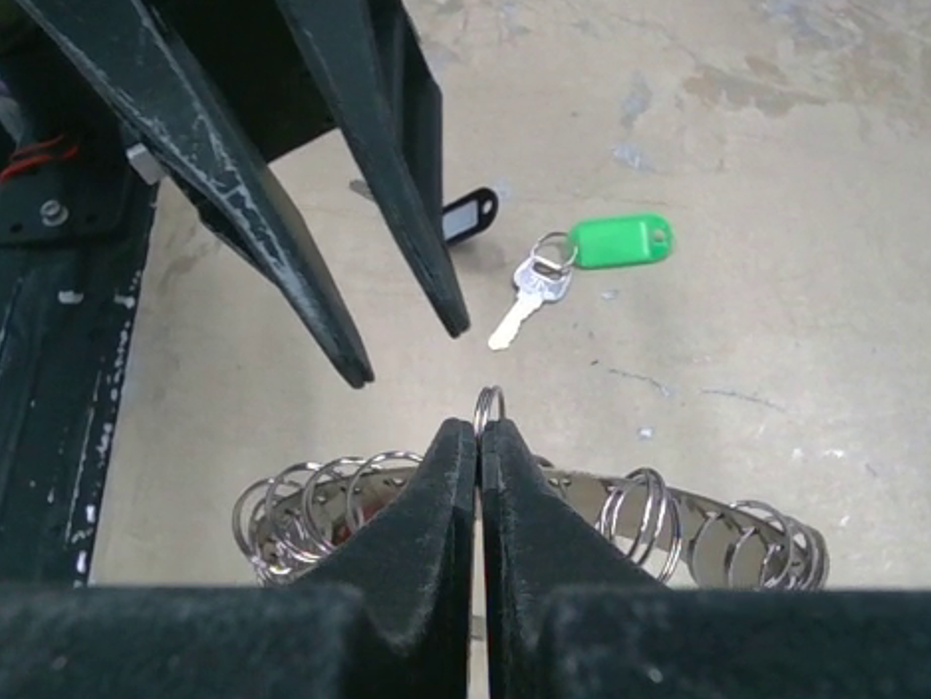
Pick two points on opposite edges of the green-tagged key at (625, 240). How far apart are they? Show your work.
Actual size ≈ 4.5 cm
Edge pixels: (575, 247), (672, 235)
Size in pixels = √((672 − 575)² + (247 − 235)²) = 98 px
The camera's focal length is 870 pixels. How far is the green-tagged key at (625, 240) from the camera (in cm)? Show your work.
Depth = focal length × actual size ÷ size in pixels = 870 × 4.5 ÷ 98 = 39.9 cm
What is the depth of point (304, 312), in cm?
16.8
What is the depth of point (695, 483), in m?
0.34
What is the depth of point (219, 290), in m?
0.42
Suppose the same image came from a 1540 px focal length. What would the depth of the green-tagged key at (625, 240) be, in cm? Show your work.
Depth = focal length × actual size ÷ size in pixels = 1540 × 4.5 ÷ 98 = 70.7 cm
